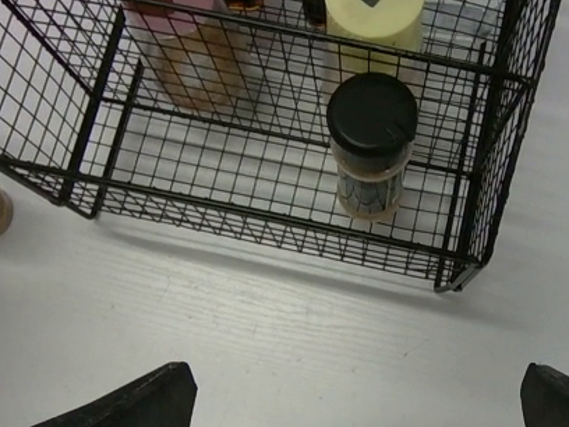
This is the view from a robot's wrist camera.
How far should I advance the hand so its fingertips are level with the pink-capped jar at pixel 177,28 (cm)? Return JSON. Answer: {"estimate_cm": 19.8}
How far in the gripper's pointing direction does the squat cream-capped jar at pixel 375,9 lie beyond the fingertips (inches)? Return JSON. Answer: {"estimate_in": 7.1}
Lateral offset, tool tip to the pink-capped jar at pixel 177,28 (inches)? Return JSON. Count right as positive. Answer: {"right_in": -3.5}
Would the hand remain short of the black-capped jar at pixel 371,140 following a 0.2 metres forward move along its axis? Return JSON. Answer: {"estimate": false}
